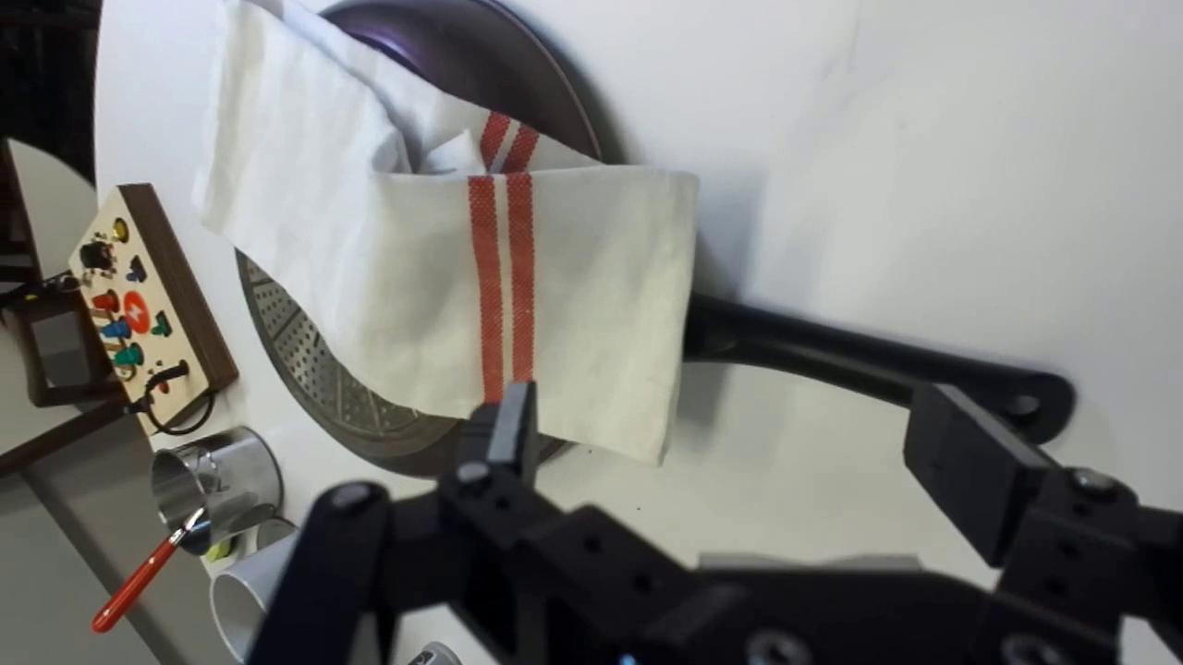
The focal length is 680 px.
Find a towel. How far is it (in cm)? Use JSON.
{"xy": [596, 296], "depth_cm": 30.7}
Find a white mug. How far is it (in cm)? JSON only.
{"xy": [258, 581], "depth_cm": 47.2}
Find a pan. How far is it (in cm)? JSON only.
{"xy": [490, 69], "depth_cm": 35.3}
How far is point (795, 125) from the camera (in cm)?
29.9
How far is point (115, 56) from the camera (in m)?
0.594
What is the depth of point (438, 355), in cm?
32.6
